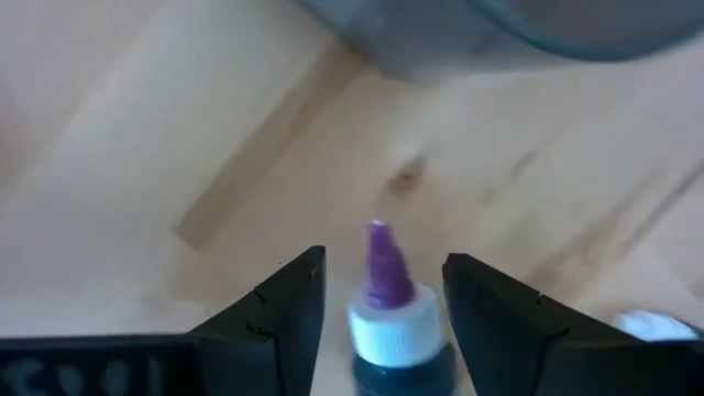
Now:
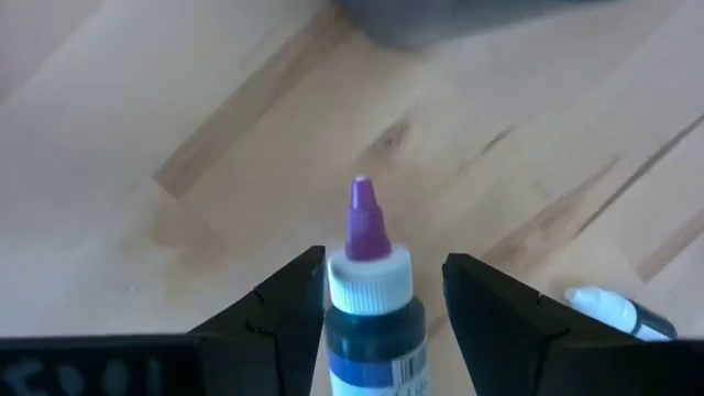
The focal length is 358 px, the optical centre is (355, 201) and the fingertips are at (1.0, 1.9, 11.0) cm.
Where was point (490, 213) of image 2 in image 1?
[522, 241]
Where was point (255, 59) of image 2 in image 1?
[269, 101]
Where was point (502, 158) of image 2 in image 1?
[528, 184]
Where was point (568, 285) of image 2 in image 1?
[615, 310]
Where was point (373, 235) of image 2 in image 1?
[395, 282]
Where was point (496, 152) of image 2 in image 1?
[522, 179]
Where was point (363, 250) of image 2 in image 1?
[385, 298]
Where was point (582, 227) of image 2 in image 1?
[624, 248]
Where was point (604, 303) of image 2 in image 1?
[658, 329]
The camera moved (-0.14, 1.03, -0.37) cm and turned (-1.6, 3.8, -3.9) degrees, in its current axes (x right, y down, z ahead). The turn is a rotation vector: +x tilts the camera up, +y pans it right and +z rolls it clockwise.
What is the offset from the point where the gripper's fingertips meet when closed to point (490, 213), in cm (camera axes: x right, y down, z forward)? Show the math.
Same point in image 1: (522, 241)
Lens distortion: small
Without the rotation = (522, 241) rotated by (1.6, -3.8, 3.9) degrees = (491, 240)
Disparity in y = 240 - 213 = 27 px
Pixels from centre = 240 - 201 = 39 px
Depth = (focal length * move down - pixels from centre * move ahead) / disparity = (358 * 1.03 - 39 * (-0.37)) / 27 = (368.74 - (-14.43)) / 27 = 383.17 / 27 = 14.2 cm
Right of the camera = (x - centre x) * depth / focal length = (490 - 355) * 14.2 / 358 = 5.4 cm
Down from the camera = (y - centre y) * depth / focal length = (213 - 201) * 14.2 / 358 = 0.5 cm
Offset = (right, down, depth) - fingertips = (5.4, 0.5, 14.2) - (1.0, 1.9, 11.0) = (4.4, -1.4, 3.2) cm
Between the fingers? no
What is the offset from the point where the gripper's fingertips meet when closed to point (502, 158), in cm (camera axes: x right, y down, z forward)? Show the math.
Same point in image 1: (528, 184)
Lens distortion: small
Without the rotation = (528, 184) rotated by (1.6, -3.8, 3.9) degrees = (501, 185)
Disparity in y = 185 - 158 = 27 px
Pixels from centre = 185 - 201 = -16 px
Depth = (focal length * move down - pixels from centre * move ahead) / disparity = (358 * 1.03 - (-16) * (-0.37)) / 27 = (368.74 - 5.92) / 27 = 362.82 / 27 = 13.4 cm
Right of the camera = (x - centre x) * depth / focal length = (502 - 355) * 13.4 / 358 = 5.5 cm
Down from the camera = (y - centre y) * depth / focal length = (158 - 201) * 13.4 / 358 = -1.6 cm
Offset = (right, down, depth) - fingertips = (5.5, -1.6, 13.4) - (1.0, 1.9, 11.0) = (4.5, -3.5, 2.4) cm
Between the fingers? no
